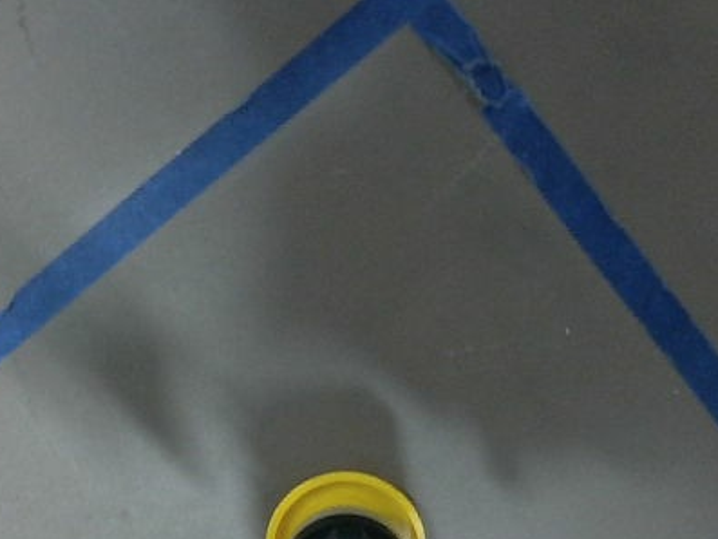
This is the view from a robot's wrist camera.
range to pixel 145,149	18.4 centimeters
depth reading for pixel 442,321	19.1 centimeters
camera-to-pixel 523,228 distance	18.9 centimeters
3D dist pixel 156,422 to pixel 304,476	3.7 centimeters
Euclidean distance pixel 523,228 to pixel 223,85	7.3 centimeters
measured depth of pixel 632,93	18.5 centimeters
